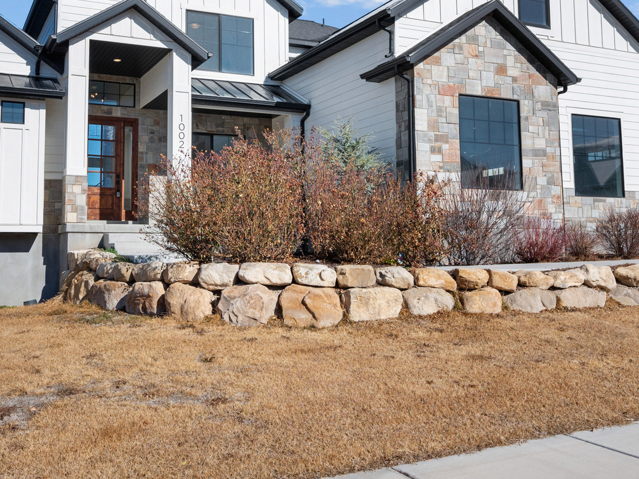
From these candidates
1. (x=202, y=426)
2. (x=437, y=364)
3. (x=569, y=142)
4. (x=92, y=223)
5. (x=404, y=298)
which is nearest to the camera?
(x=202, y=426)

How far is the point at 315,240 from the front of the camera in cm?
1022

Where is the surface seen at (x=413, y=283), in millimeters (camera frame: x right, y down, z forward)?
(1170, 541, 9055)

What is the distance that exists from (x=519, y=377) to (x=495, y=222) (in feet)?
18.2

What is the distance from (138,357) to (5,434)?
2.11 m

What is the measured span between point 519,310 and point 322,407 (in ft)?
14.9

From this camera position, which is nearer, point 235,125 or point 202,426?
point 202,426

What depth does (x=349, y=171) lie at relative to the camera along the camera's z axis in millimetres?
11473

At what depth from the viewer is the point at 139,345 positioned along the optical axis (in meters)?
7.41

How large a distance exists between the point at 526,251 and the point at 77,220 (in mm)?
8234

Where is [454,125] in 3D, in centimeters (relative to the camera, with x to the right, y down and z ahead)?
(263, -225, 1399)

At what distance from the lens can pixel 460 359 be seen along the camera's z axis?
7069 millimetres

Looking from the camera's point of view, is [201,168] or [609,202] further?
[609,202]

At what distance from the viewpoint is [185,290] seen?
28.1 feet

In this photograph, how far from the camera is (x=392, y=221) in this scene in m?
10.1

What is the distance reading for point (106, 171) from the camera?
16.1 meters

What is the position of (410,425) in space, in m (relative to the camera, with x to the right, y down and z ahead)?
(0.63, 1.30, 5.17)

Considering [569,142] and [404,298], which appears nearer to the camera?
[404,298]

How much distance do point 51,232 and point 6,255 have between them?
99 cm

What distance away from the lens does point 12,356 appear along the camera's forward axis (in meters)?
7.19

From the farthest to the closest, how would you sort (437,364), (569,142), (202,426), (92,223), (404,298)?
1. (569,142)
2. (92,223)
3. (404,298)
4. (437,364)
5. (202,426)

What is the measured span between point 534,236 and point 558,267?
7.81 ft

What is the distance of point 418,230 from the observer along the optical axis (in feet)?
33.4
